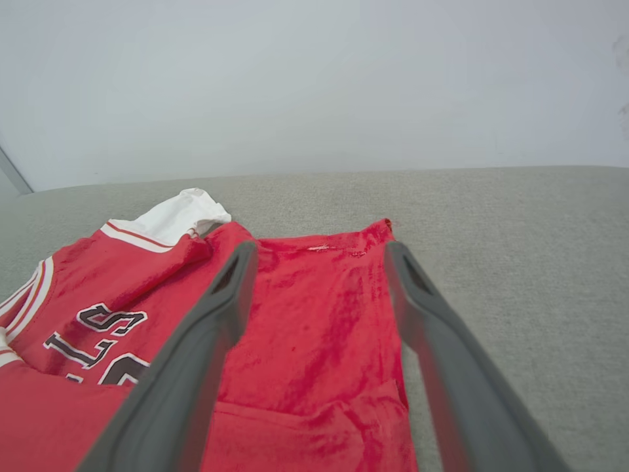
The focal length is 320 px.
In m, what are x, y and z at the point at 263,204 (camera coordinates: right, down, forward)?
(-0.064, -0.041, 0.406)

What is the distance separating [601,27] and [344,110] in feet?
1.306

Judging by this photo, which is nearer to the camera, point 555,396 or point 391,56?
point 555,396

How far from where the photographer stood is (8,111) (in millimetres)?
757

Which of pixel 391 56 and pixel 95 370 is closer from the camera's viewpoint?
pixel 95 370

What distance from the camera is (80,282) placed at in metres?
0.318

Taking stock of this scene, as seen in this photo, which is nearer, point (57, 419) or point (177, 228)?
point (57, 419)

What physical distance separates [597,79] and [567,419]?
0.546m

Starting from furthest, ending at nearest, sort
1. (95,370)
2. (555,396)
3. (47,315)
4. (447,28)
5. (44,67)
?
1. (44,67)
2. (447,28)
3. (47,315)
4. (95,370)
5. (555,396)

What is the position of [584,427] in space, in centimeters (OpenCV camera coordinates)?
(15.2, 10.7, 17.1)

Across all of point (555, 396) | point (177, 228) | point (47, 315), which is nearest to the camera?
point (555, 396)

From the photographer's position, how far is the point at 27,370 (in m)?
0.230

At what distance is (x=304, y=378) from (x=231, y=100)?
0.561 meters

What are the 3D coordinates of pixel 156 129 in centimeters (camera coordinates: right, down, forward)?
(-34.7, -23.4, 69.4)

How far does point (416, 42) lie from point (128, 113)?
60.0 centimetres

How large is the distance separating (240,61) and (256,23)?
69mm

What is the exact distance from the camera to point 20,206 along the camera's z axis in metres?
0.541

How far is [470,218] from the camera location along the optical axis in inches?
12.75

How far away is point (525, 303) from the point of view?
0.236m

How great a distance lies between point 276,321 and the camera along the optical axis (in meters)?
0.251

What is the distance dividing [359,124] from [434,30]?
0.612 ft

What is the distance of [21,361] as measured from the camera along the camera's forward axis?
236 millimetres

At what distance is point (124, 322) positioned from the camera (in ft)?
0.893
